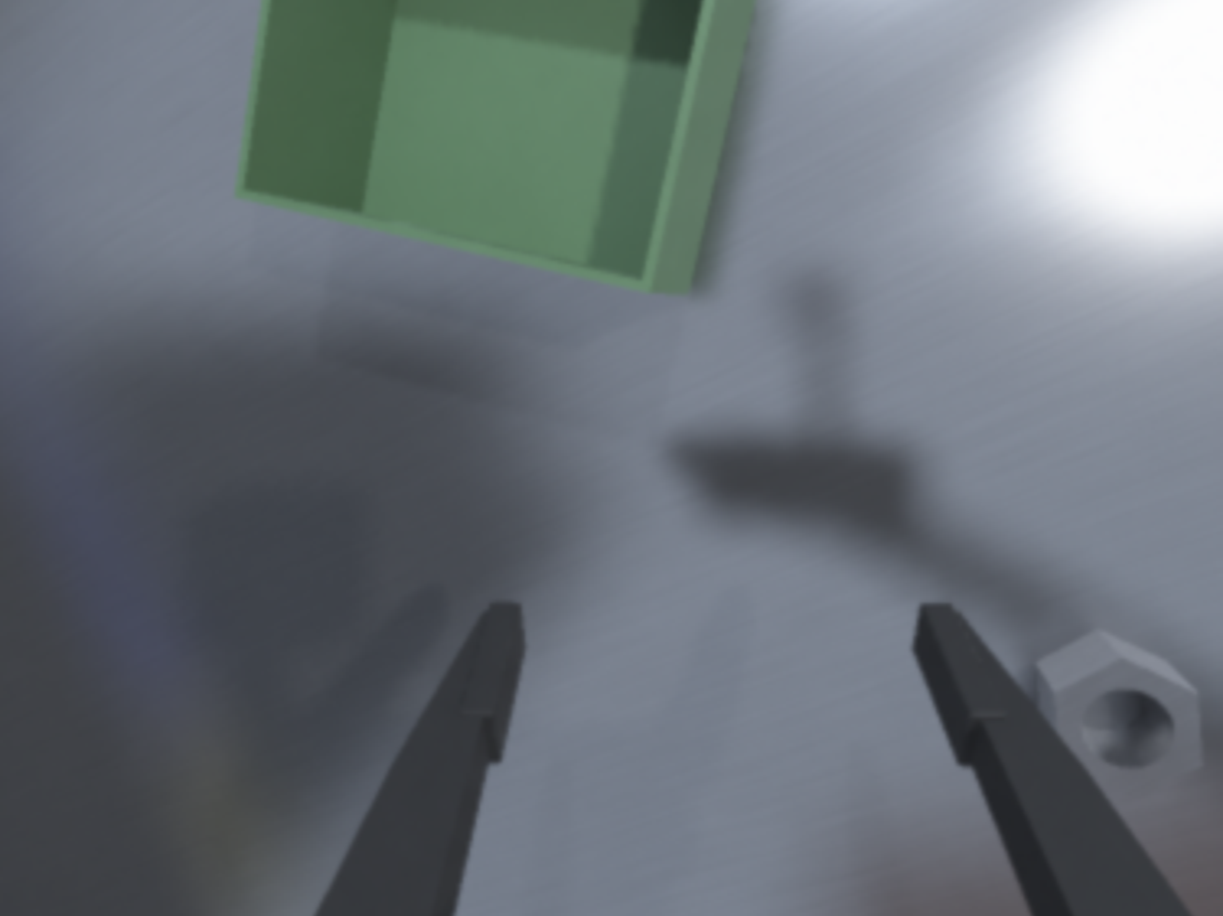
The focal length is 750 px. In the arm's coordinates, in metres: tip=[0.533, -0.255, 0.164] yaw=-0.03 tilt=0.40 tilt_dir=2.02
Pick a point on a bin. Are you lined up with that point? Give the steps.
Bin: at (507, 17)
Where the gripper would land: (750, 509)
Offset right in the image: about -0.071 m
Offset up in the image: about 0.144 m
Image right, in the arm's axes = (cos(yaw), sin(yaw)) = (cos(-0.03), sin(-0.03)) = (1.000, -0.030)
Image up, in the arm's axes = (-sin(yaw), cos(yaw)) = (0.030, 1.000)
Move = offset right * image right + offset up * image up = -0.071 * (1.000, -0.030) + 0.144 * (0.030, 1.000) = (-0.067, 0.146) m
Target = tip + move = (0.533, -0.255) + (-0.067, 0.146) = (0.466, -0.109) m
Distance to move = sqrt((-0.067)^2 + 0.146^2) = 0.161 m
Lined up (within 0.02 m)? 0.161 >= 0.02, so no
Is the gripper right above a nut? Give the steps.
Nut: at (1136, 741)
Where the gripper would land: (750, 509)
Offset right in the image: about 0.101 m
Offset up in the image: about -0.054 m
Image right, in the arm's axes = (cos(yaw), sin(yaw)) = (cos(-0.03), sin(-0.03)) = (1.000, -0.030)
Image up, in the arm's axes = (-sin(yaw), cos(yaw)) = (0.030, 1.000)
Move = offset right * image right + offset up * image up = 0.101 * (1.000, -0.030) + (-0.054) * (0.030, 1.000) = (0.099, -0.057) m
Target = tip + move = (0.533, -0.255) + (0.099, -0.057) = (0.632, -0.312) m
Distance to move = sqrt(0.099^2 + (-0.057)^2) = 0.114 m
Lined up (within 0.02 m)? 0.114 >= 0.02, so no
